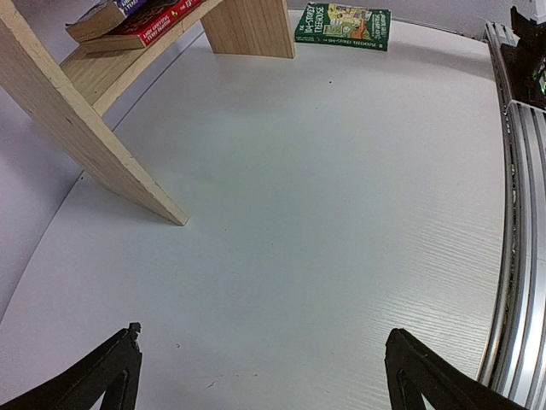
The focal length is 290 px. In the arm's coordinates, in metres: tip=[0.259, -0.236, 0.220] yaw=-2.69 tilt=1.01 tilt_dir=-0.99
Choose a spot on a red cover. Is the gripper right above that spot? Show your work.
Red cover: at (152, 20)
Where the gripper would land: (307, 356)
Offset right in the image ≈ -0.114 m
Offset up in the image ≈ 0.279 m
Image right, in the arm's axes = (cos(yaw), sin(yaw)) = (cos(-2.69), sin(-2.69)) = (-0.900, -0.436)
Image up, in the arm's axes = (-sin(yaw), cos(yaw)) = (0.436, -0.900)
Move = offset right × image right + offset up × image up = -0.114 × (-0.900, -0.436) + 0.279 × (0.436, -0.900) = (0.224, -0.201) m
Goal = tip + move = (0.259, -0.236) + (0.224, -0.201) = (0.483, -0.437) m
Length of the move = √(0.224² + (-0.201)²) = 0.301 m
Lined up (within 0.02 m)? 0.301 ≥ 0.02, so no
